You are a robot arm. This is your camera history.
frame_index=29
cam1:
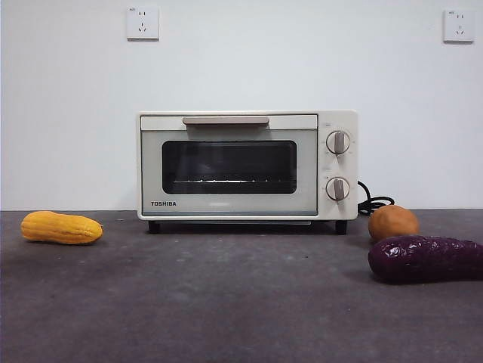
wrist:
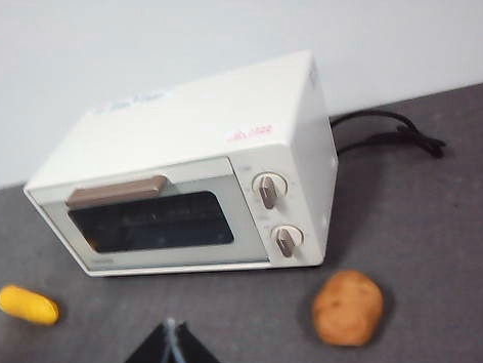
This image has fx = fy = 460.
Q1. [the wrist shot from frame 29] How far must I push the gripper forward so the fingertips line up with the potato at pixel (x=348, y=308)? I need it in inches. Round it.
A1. 12

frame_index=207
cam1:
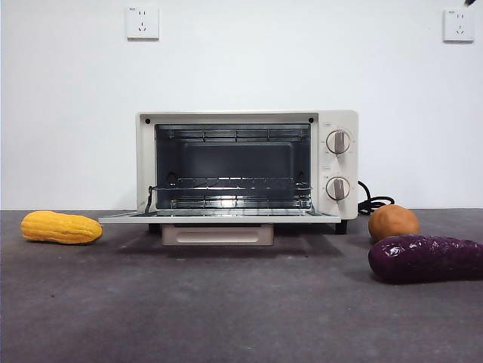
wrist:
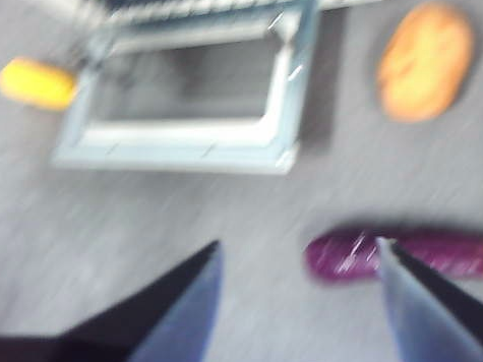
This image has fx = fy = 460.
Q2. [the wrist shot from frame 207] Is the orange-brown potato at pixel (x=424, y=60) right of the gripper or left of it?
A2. right

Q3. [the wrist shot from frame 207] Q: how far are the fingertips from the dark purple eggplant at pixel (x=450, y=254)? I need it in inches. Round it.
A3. 9

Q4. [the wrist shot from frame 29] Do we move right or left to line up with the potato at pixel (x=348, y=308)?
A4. right

